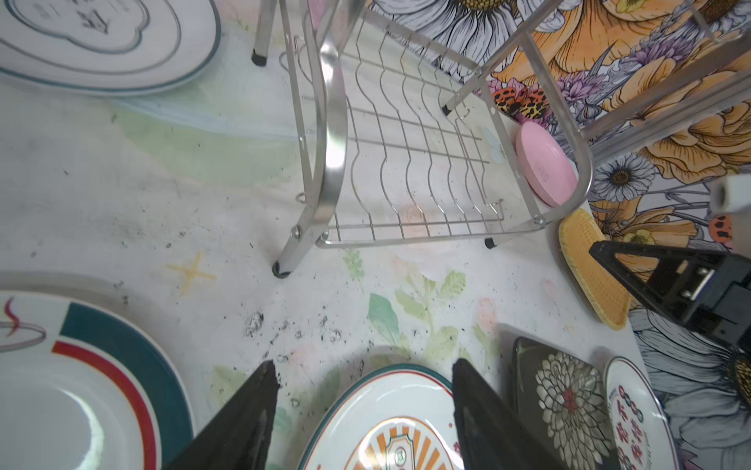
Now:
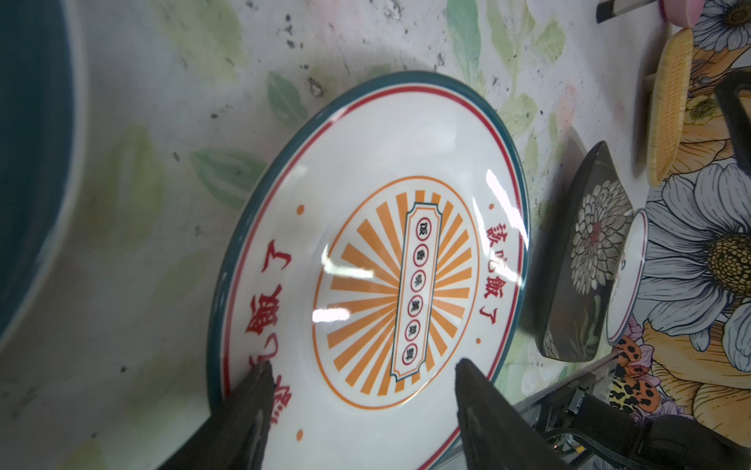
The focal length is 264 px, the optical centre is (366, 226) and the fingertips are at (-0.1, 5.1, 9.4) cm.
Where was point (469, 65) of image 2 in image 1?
[391, 334]
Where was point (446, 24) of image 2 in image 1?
[370, 322]
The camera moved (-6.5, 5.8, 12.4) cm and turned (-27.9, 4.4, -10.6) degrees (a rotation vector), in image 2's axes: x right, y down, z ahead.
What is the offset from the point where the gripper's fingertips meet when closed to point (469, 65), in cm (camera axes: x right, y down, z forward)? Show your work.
In image 1: (391, 334)
Lens distortion: small, but non-square pixels can throw off triangulation
Depth ≈ 16.0 cm
Right of the camera ≈ 6.2 cm
Down from the camera ≈ -9.1 cm
From the fingertips = (right, down, depth) - fingertips = (6.2, -9.1, 16.0) - (-0.1, 5.1, 9.4) = (6.3, -14.2, 6.6) cm
Between the fingers? no
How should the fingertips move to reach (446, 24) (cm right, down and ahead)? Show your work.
In image 1: (370, 322)
Lens distortion: small, but non-square pixels can throw off triangulation
Depth ≈ 14.5 cm
Right of the camera ≈ 4.4 cm
Down from the camera ≈ -10.4 cm
From the fingertips = (right, down, depth) - fingertips = (4.4, -10.4, 14.5) - (-0.1, 5.1, 9.4) = (4.5, -15.5, 5.1) cm
Between the fingers? no
